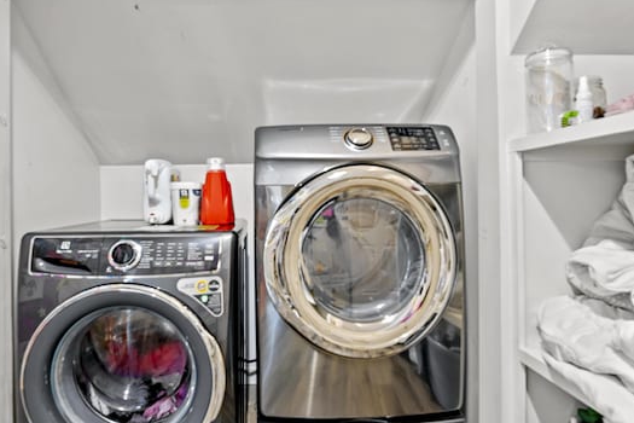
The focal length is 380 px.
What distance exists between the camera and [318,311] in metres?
1.22

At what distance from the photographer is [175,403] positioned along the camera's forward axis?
117 cm

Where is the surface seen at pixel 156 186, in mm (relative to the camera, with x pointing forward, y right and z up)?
(1501, -655, 101)

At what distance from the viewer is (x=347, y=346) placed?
117 centimetres

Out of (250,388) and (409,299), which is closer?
(409,299)

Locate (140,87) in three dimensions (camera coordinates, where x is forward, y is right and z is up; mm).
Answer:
(1477, -711, 499)

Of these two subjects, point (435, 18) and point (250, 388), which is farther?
point (250, 388)

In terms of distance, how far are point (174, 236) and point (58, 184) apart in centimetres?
72

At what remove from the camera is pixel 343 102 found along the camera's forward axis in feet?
5.45

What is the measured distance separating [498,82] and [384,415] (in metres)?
1.06

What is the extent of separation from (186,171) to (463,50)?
1328 mm

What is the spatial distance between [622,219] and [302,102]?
1.16 m

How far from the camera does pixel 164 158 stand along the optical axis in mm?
1815

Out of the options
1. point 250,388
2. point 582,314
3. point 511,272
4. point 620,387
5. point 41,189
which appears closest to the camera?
point 620,387

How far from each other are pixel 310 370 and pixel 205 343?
34cm

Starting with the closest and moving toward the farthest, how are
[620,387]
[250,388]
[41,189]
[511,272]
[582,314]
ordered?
[620,387] < [582,314] < [511,272] < [41,189] < [250,388]

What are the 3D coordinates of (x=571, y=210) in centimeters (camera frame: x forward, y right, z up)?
(106, 68, 0)

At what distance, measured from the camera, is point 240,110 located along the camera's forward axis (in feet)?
5.33

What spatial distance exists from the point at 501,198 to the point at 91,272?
121cm

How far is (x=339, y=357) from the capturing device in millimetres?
1186

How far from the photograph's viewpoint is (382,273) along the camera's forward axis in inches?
50.7

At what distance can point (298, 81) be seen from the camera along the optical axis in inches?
60.7

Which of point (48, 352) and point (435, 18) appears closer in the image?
point (48, 352)
